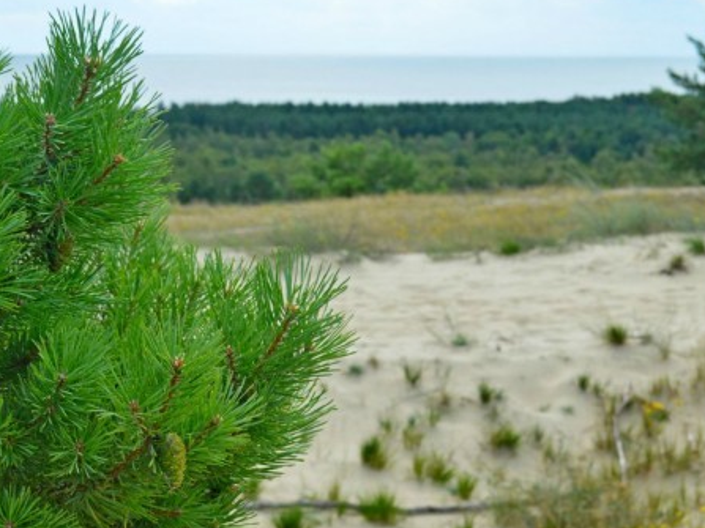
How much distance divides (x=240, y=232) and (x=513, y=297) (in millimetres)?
7755

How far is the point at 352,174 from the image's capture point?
47.9 m

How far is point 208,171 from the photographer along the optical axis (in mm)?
49196

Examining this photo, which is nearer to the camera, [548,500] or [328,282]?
[328,282]

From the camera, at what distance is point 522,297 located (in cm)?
989

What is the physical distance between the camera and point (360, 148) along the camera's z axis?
49.4 m

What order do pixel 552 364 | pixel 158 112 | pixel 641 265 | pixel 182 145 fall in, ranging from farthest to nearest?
pixel 182 145 → pixel 641 265 → pixel 552 364 → pixel 158 112

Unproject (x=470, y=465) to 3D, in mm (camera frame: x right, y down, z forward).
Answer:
(687, 1183, 6618)

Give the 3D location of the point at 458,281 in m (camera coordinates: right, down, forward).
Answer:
(1.01, 0.16, 10.81)

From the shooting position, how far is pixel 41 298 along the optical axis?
6.19 feet

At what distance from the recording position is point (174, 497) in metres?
2.10

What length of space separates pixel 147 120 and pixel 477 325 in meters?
6.96

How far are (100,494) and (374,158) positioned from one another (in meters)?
46.5

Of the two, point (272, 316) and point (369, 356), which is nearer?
point (272, 316)

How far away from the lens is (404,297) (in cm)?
1007

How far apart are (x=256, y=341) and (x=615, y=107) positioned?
73.7 m

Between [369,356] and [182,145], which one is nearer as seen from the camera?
[369,356]

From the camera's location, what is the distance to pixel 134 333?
2031 millimetres

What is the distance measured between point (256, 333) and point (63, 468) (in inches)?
18.9

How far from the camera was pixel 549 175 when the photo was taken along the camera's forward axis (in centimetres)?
4682

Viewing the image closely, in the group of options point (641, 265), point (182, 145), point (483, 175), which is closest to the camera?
point (641, 265)

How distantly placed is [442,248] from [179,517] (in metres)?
10.6

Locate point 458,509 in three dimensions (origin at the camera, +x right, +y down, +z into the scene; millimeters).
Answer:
(556, 1309, 6007)
